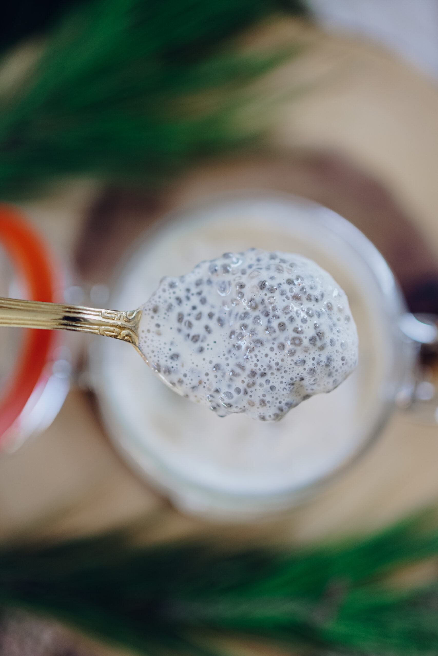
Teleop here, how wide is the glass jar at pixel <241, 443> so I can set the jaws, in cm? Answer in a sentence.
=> Width-wise, the glass jar at pixel <241, 443> comes in at 9.4cm.
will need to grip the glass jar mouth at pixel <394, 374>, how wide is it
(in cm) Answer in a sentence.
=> To grasp the glass jar mouth at pixel <394, 374>, the gripper must open about 9.3cm.
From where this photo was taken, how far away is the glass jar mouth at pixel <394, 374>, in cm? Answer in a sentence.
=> The z-distance from the camera to the glass jar mouth at pixel <394, 374> is 24.8cm.
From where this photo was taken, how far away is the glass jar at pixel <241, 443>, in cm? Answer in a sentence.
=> Along the camera's viewing axis, the glass jar at pixel <241, 443> is 24.8cm out.
